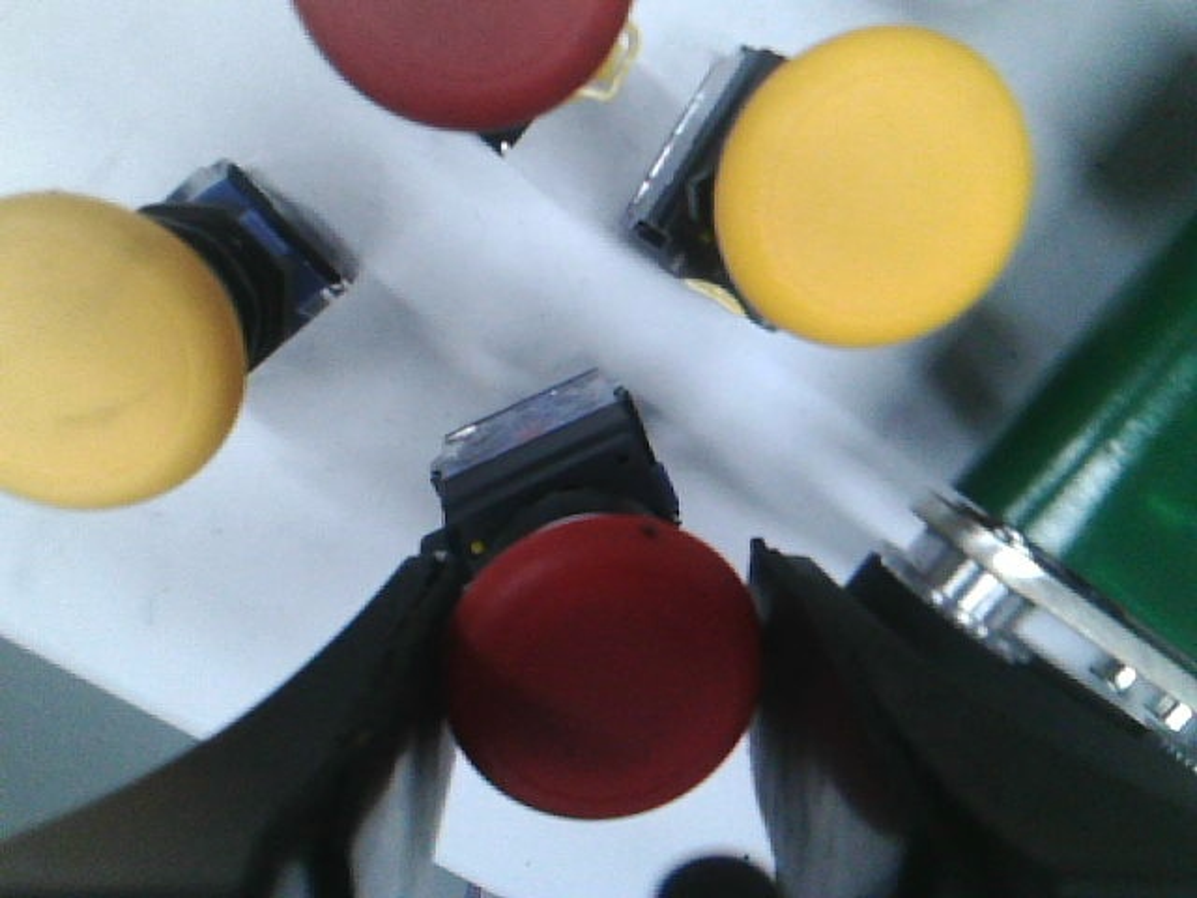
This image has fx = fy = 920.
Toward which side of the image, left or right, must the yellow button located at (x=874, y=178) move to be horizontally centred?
left

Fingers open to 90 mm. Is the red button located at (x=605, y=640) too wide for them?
No

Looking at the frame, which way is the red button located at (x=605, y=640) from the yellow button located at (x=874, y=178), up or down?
down

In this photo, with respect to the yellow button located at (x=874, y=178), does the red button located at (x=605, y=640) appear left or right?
left

